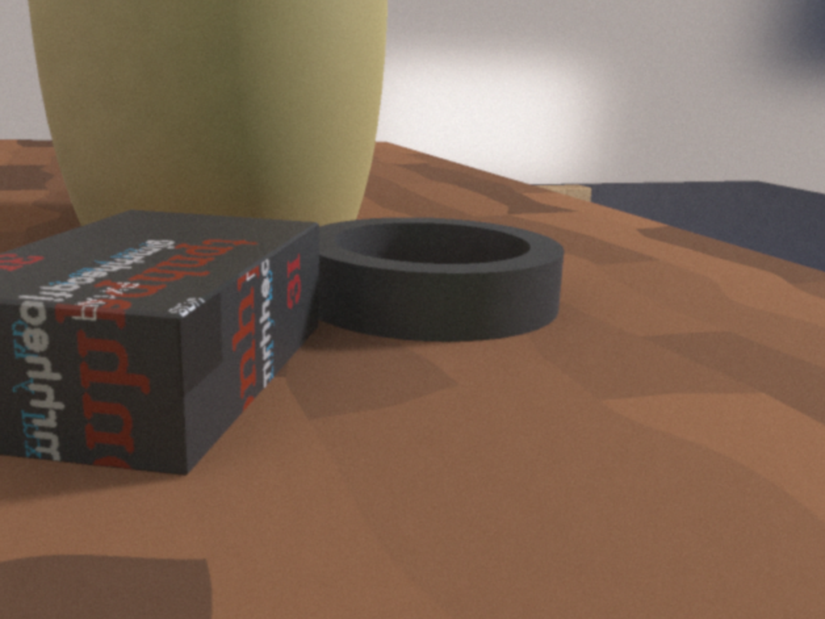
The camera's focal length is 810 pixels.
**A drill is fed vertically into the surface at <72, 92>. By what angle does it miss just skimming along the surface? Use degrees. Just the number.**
6

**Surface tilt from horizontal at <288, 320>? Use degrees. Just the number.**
90

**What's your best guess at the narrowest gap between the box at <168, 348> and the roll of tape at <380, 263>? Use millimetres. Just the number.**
6

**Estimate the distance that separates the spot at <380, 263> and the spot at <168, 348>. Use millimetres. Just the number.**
115

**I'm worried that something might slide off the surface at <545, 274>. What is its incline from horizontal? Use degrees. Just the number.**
90

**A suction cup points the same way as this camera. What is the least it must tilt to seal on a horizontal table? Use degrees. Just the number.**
73

